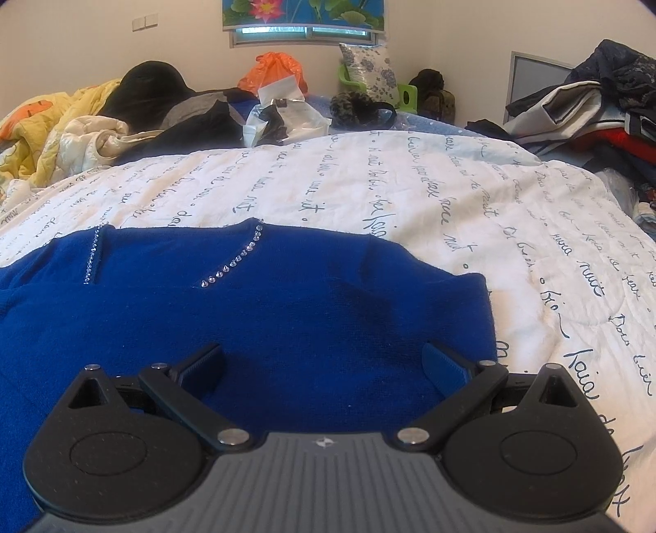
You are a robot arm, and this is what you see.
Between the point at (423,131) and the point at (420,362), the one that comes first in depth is the point at (420,362).
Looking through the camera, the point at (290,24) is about 1655 mm away.
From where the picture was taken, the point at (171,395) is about 72 mm away.
